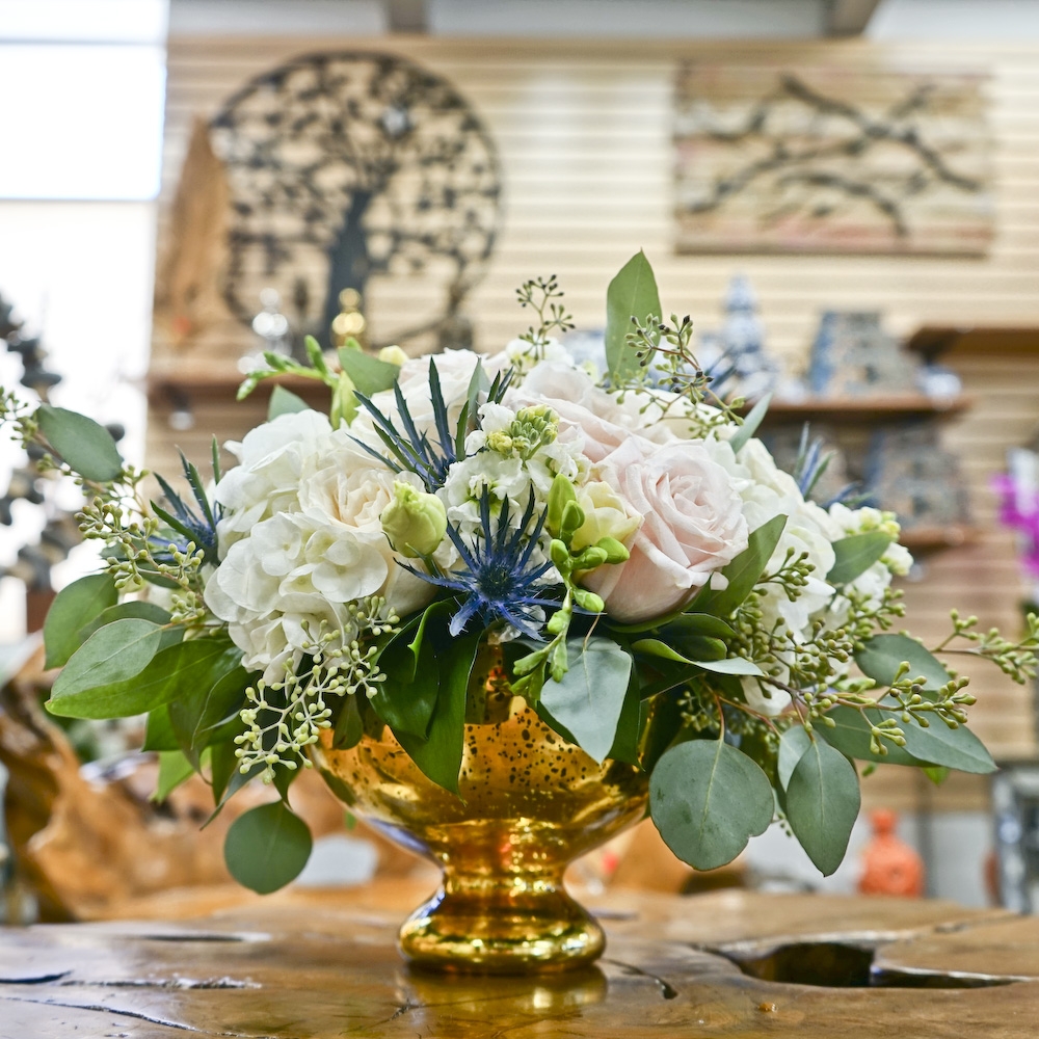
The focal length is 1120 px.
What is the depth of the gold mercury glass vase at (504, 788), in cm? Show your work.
Edges: (470, 684), (602, 951)
Real size ≈ 20.3 cm
Size in the image = √((602 − 470)² + (951 − 684)²) = 298 px
Depth = focal length × real size / size in the image = 1120 × 20.3 / 298 = 76.3 cm
